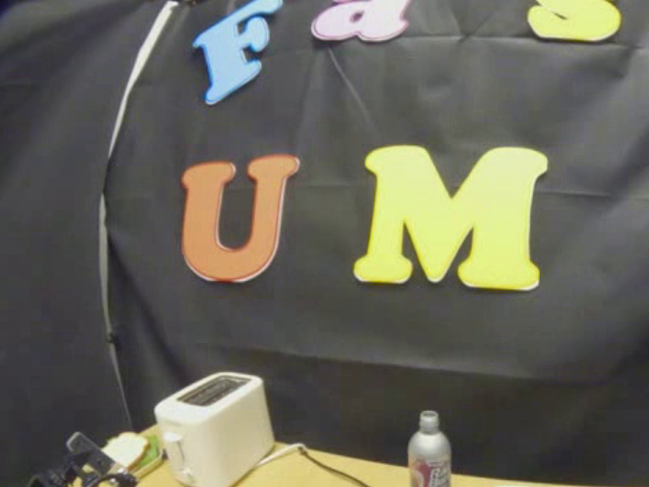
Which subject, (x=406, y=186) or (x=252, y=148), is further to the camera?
(x=252, y=148)

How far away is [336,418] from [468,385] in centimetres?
30.4

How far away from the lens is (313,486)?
70.0 centimetres

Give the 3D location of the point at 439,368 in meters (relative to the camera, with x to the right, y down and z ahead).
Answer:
(0.215, 0.271, 0.808)

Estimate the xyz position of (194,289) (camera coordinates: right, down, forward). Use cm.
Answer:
(-33.5, 10.8, 110.2)

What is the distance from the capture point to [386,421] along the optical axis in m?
0.848

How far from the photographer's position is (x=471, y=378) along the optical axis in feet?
2.550

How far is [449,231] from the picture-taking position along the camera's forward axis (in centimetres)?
83.5

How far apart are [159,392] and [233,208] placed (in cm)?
58.2

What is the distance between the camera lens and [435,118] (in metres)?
0.887

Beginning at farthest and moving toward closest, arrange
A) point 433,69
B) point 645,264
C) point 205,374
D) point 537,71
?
point 205,374, point 433,69, point 537,71, point 645,264

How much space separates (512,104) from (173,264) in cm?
89.5

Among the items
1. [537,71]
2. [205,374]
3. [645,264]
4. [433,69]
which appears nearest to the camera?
[645,264]

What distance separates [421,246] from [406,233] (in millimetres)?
46

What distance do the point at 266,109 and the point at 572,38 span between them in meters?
0.715

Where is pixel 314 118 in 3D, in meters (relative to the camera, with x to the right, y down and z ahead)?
(-0.047, -0.324, 1.014)

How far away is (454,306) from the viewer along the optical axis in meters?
0.808

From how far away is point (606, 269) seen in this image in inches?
27.00

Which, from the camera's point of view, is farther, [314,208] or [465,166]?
[314,208]

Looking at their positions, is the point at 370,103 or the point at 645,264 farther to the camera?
the point at 370,103

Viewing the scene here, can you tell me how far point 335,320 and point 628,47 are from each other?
899mm

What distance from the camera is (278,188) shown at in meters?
1.020

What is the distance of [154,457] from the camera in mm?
765
